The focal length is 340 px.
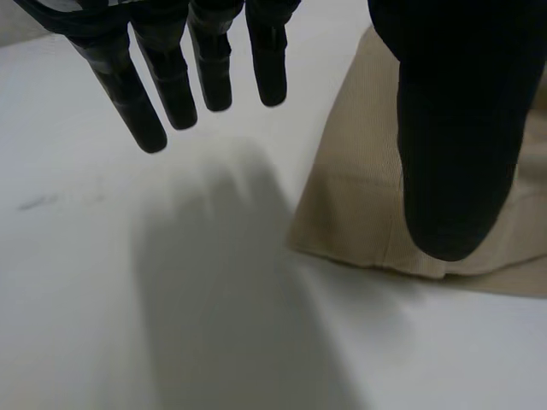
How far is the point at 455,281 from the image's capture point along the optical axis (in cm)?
14.8

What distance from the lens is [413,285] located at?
5.92 inches
